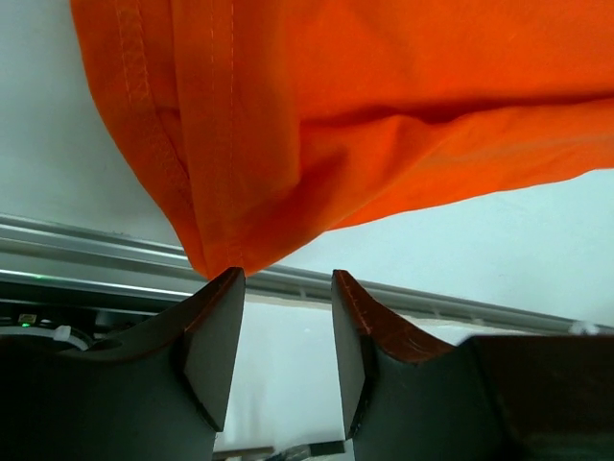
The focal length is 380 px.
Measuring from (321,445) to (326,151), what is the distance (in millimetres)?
748

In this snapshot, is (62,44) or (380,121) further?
(380,121)

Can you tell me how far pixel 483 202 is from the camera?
0.205 metres

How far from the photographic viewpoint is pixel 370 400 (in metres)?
0.071

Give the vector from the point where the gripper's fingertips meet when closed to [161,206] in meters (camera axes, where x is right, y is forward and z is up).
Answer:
(-0.052, 0.008, 0.028)

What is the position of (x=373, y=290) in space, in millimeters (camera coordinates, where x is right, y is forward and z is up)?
(53, 270, -40)

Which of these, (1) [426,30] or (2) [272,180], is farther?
(2) [272,180]

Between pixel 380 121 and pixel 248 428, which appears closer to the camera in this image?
pixel 380 121

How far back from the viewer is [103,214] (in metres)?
0.161

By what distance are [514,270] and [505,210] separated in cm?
9.0

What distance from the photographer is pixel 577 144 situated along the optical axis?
17.9 centimetres

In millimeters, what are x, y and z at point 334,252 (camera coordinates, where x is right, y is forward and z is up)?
(20, 218, -10)

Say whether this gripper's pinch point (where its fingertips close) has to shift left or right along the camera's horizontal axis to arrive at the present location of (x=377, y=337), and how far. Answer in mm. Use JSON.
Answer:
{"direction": "right", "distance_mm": 22}

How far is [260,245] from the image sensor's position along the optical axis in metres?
0.173

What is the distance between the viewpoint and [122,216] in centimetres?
16.5

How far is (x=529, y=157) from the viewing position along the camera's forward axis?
181 millimetres

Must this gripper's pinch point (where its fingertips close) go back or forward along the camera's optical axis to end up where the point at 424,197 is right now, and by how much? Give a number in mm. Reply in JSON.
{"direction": "forward", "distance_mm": 42}

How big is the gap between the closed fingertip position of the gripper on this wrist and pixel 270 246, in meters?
0.028

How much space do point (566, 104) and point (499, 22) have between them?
2.39 inches

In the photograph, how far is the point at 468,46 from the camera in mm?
130

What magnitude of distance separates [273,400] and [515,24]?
42.0 cm

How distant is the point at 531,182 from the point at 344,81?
0.126 metres

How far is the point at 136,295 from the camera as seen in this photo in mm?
219

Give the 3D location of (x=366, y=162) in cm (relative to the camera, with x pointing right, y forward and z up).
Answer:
(2.8, 15.7, 3.0)

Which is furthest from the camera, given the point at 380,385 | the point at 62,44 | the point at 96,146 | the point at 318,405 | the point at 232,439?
the point at 232,439

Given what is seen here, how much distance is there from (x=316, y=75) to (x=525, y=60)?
79 millimetres

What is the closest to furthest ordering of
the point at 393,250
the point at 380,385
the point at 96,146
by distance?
the point at 380,385 → the point at 96,146 → the point at 393,250
